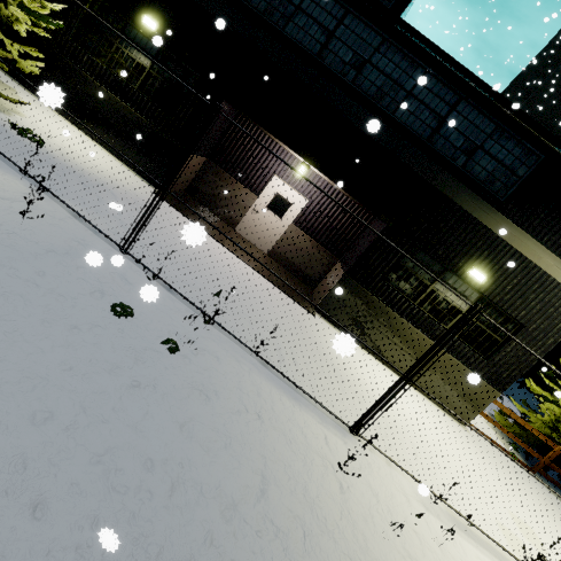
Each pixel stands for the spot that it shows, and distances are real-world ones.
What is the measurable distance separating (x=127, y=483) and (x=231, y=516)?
112 centimetres

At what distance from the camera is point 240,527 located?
3.79 m

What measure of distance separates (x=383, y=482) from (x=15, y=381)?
222 inches

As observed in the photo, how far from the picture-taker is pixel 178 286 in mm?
6952

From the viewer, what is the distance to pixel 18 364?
342 cm

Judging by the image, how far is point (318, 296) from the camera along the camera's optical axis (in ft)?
40.7

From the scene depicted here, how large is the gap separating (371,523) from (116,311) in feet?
14.7

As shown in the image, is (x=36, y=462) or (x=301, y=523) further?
(x=301, y=523)

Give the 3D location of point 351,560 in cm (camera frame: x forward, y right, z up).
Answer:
(451, 78, -316)

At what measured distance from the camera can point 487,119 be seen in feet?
33.3

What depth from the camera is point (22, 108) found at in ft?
29.5

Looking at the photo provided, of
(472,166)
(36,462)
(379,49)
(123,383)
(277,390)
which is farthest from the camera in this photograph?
(472,166)

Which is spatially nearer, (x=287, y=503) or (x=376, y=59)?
(x=287, y=503)

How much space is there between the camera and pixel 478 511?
8.02 m

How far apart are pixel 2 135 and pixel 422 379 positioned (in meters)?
12.9

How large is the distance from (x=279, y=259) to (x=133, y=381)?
31.4ft

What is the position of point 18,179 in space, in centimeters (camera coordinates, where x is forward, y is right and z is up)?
(606, -467, 180)

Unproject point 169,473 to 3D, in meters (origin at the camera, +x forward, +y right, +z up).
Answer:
(3.68, -1.11, -1.88)

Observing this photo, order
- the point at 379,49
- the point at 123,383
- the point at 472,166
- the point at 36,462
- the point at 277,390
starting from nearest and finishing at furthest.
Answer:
the point at 36,462
the point at 123,383
the point at 277,390
the point at 379,49
the point at 472,166

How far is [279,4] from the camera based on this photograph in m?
9.69

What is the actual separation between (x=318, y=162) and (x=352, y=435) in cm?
722

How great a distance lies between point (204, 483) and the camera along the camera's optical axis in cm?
389

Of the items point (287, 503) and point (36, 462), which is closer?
point (36, 462)
